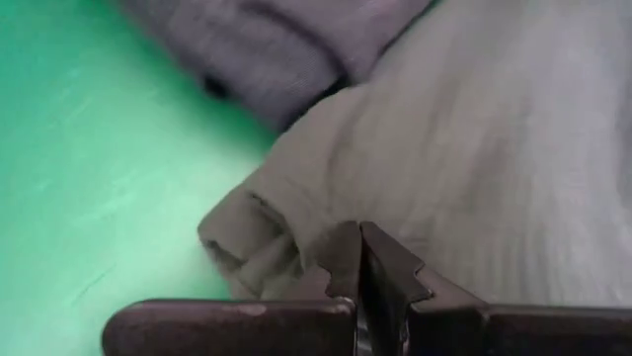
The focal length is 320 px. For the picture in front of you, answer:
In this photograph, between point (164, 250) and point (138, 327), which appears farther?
point (164, 250)

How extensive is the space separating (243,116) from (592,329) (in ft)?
0.47

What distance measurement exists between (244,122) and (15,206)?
9.2 cm

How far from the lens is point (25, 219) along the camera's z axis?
11.6 centimetres

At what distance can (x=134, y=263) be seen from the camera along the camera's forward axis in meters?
0.12

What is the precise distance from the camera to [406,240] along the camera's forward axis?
11.3 cm

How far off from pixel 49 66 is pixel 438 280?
16.9 cm

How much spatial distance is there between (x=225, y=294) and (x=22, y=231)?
0.250 feet

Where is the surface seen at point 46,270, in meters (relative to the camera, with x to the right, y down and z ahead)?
(-0.098, 0.032, 0.114)

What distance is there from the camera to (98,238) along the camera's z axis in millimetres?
121

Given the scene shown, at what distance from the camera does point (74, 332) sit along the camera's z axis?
0.364ft

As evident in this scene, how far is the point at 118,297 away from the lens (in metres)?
0.12

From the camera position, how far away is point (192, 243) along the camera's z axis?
0.425 ft

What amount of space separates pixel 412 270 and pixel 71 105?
0.482ft

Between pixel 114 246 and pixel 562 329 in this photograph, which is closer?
pixel 562 329

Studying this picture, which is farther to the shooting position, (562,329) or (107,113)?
(107,113)

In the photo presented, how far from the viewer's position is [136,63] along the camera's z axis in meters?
0.14

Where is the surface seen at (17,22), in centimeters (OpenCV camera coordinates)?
(-12.8, -6.8, 13.5)

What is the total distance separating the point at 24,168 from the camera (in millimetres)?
121

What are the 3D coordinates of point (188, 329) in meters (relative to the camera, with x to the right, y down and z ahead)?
(-0.015, 0.017, 0.036)

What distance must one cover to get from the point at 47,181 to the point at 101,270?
40mm
